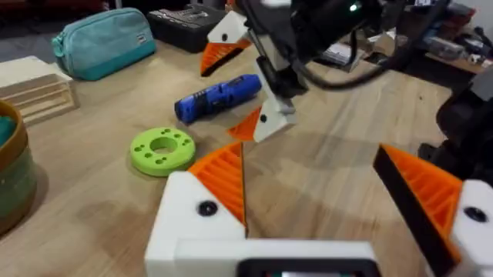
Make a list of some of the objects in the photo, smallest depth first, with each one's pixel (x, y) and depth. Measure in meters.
1. green plastic ring: [181, 148], 0.394 m
2. wooden box: [41, 92], 0.424 m
3. teal pencil case: [93, 48], 0.525 m

